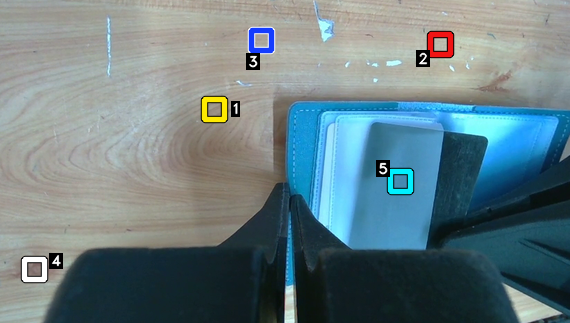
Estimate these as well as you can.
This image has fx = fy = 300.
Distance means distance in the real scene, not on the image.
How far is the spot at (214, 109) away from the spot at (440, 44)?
12 cm
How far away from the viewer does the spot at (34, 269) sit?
14 cm
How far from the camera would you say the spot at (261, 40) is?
14 cm
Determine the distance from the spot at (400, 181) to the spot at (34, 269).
18 cm
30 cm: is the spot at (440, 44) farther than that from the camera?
no
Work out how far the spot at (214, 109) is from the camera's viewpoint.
14 cm
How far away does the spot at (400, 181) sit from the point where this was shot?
15 cm
